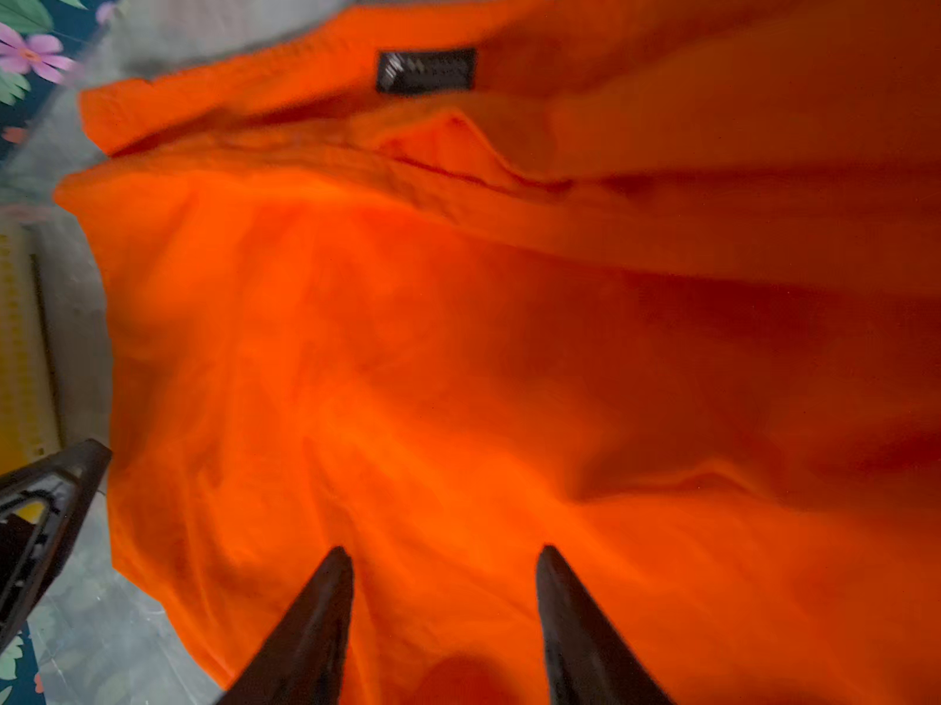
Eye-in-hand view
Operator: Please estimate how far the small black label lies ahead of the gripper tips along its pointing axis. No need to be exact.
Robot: about 0.09 meters
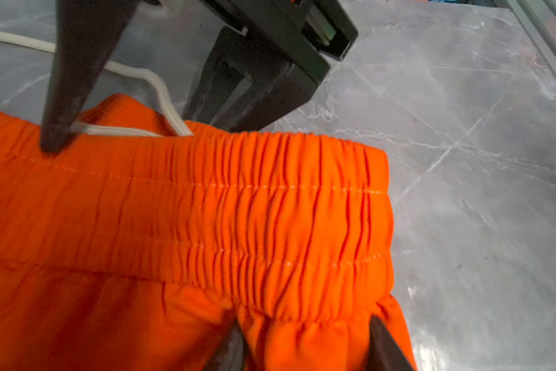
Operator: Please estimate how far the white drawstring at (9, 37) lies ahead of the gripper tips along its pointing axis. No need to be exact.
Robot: about 0.14 meters
